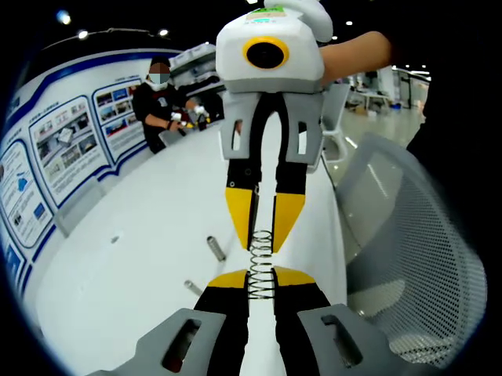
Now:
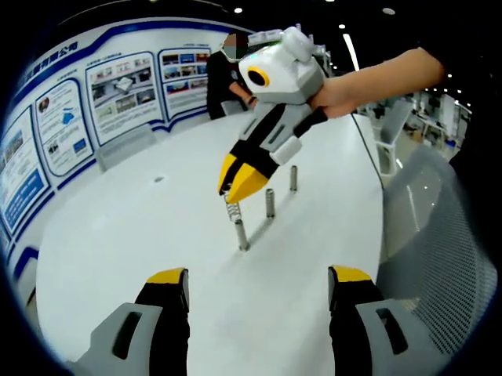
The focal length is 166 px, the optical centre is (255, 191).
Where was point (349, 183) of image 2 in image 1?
hidden
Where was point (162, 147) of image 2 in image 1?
[112, 199]
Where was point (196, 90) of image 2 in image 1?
[134, 125]
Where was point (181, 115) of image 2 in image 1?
[125, 155]
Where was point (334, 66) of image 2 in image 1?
hidden
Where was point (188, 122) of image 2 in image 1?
[133, 161]
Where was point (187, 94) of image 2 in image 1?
[127, 131]
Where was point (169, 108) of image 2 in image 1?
[112, 151]
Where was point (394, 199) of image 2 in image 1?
[350, 197]
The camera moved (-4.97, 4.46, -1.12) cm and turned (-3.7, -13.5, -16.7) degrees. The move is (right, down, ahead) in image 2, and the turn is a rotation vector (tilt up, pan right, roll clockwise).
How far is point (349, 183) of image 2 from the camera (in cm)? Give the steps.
In image 1: hidden, so can't triangulate
Depth ≈ 36.5 cm
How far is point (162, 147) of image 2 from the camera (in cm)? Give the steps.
In image 1: (112, 199)
Lens distortion: too large to triangulate
Depth ≈ 80.5 cm
